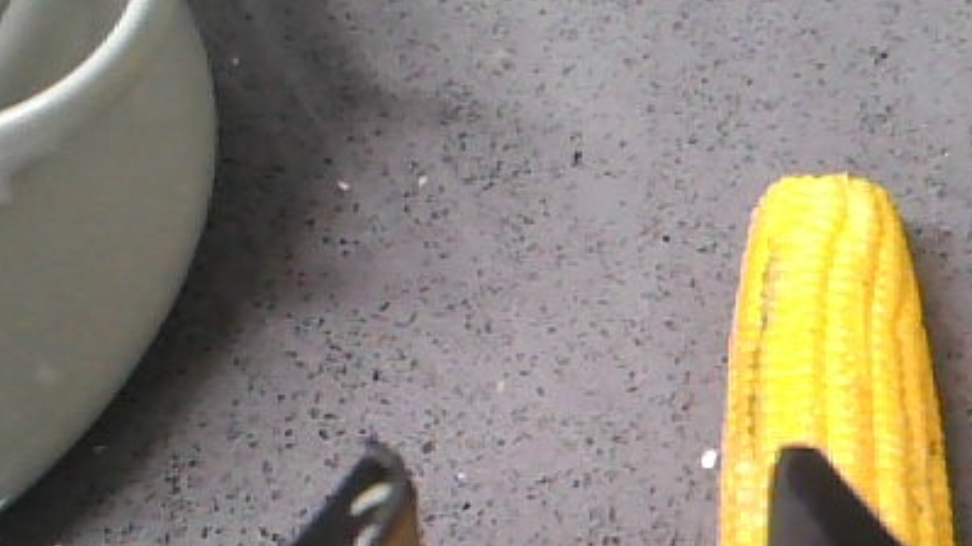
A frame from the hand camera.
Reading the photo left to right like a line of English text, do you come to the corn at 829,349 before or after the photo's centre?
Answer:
after
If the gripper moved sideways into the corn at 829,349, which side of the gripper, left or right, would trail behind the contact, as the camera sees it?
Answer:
left
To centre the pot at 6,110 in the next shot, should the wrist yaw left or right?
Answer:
left
